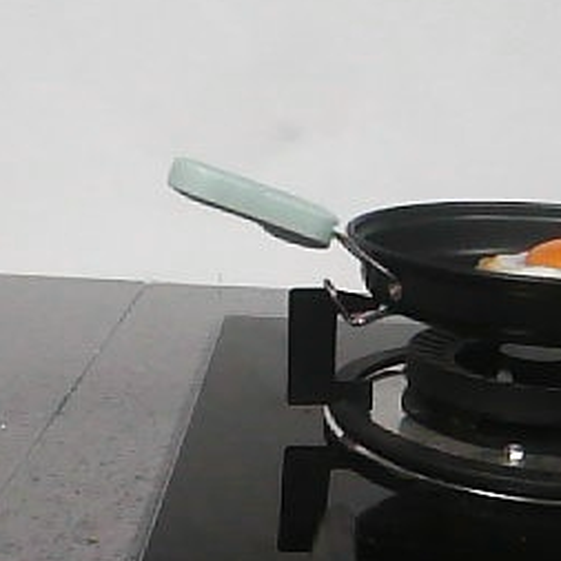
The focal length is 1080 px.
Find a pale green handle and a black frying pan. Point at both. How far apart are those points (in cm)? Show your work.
Pale green handle: pixel (300, 222), depth ~ 39.0 cm
Black frying pan: pixel (453, 291), depth ~ 38.5 cm
Gap across the image ~ 6.0 cm
Depth gap = 39.0 - 38.5 = 0.5 cm
Total distance = sqrt(gap across the image**2 + depth gap**2) = sqrt(6.0**2 + 0.5**2) = 6.0 cm
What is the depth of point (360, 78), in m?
0.69
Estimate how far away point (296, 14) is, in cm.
67.7
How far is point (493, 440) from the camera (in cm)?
42.2
